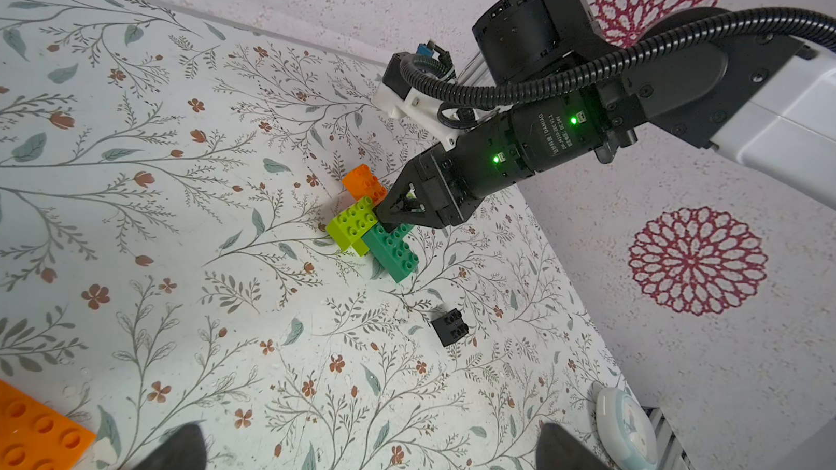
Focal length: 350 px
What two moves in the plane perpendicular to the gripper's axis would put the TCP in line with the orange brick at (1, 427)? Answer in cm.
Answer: Left by 20.6 cm / down by 8.3 cm.
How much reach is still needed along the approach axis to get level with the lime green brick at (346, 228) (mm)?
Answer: 277 mm.
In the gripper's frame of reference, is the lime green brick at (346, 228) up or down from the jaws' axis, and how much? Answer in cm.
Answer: Down by 6.6 cm.
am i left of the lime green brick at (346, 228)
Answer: No.
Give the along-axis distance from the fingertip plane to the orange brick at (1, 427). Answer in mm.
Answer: 65 mm.
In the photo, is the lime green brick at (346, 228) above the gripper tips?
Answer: Yes.
